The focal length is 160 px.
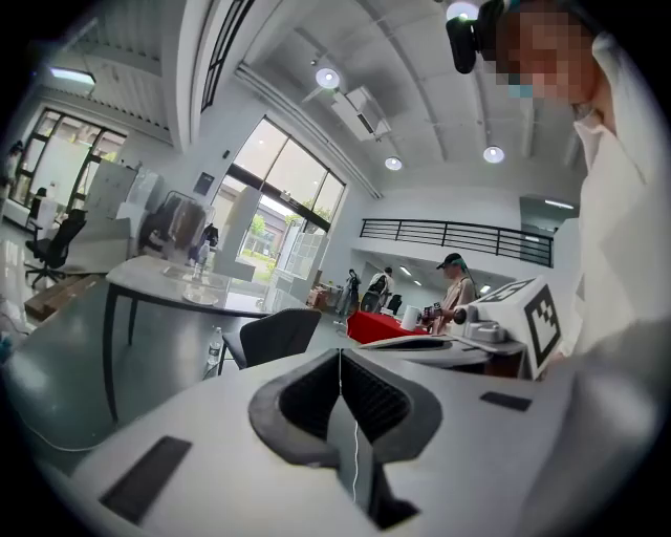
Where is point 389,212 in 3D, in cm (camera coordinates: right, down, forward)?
(187.4, -202.2, 536.9)

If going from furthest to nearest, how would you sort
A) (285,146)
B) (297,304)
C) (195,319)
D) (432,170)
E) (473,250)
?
1. (432,170)
2. (285,146)
3. (473,250)
4. (195,319)
5. (297,304)

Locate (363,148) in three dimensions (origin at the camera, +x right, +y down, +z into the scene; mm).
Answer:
(943, -4411, 4937)

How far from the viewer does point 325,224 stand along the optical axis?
5.180 m

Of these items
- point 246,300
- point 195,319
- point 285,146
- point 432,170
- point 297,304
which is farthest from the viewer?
point 432,170

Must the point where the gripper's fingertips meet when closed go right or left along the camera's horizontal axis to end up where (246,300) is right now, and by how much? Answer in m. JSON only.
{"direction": "left", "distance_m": 0.519}

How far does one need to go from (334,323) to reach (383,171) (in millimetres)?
6035

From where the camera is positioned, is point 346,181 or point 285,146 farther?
point 346,181

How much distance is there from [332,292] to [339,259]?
1188 millimetres

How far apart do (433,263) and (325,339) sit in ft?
11.600

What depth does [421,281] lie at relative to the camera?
643.3 centimetres

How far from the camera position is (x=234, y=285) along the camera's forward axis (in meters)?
0.964

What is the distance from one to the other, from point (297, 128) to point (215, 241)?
3733 mm

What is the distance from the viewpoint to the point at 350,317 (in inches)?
65.15

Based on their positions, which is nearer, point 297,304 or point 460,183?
point 297,304

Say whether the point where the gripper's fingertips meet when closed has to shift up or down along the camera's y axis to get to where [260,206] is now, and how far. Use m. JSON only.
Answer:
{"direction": "up", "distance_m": 1.755}

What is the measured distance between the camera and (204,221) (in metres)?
2.448

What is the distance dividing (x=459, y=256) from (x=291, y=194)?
4380mm

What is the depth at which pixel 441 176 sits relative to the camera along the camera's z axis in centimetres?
436.7

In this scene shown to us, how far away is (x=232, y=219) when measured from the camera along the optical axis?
2.072 metres

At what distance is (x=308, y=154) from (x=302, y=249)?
3.110 meters

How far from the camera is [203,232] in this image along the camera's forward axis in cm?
250.0

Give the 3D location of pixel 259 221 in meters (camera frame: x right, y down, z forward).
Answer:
(-2.162, -1.288, 4.015)

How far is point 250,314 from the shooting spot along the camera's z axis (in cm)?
66.7

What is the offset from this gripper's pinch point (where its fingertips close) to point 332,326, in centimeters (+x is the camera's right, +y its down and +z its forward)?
(-12.0, 133.6, 349.5)

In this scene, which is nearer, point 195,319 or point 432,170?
point 195,319

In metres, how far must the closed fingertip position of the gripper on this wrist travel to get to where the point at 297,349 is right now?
0.810
